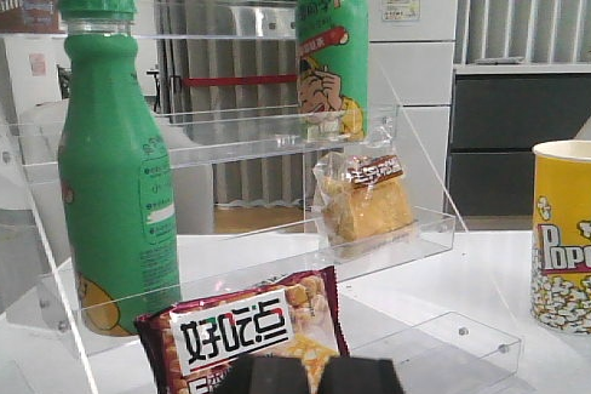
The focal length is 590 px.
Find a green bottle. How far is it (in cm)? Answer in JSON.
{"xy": [115, 182], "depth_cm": 34.5}
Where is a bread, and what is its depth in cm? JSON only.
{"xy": [366, 200], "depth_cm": 49.2}
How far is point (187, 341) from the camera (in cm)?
34.9
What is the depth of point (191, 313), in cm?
35.4
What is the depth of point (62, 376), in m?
0.532
